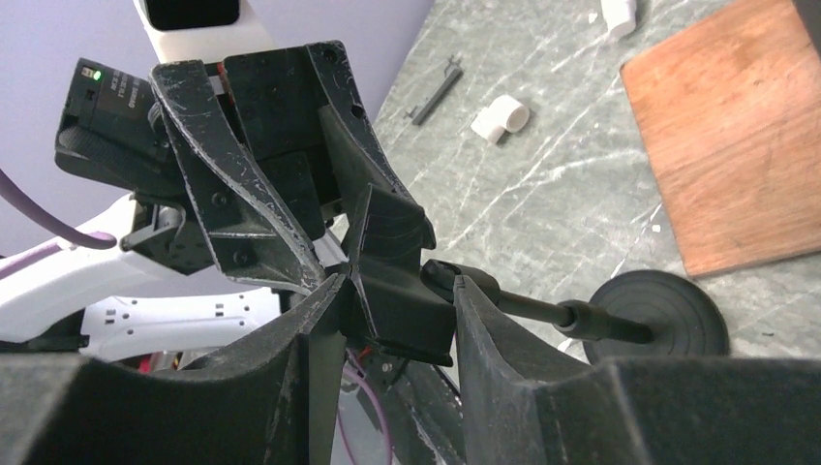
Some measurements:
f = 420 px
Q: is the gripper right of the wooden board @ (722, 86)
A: no
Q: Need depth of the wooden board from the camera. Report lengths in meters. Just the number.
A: 0.345
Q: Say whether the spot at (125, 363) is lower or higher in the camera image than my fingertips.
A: lower
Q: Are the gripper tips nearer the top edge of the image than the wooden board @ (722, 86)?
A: no
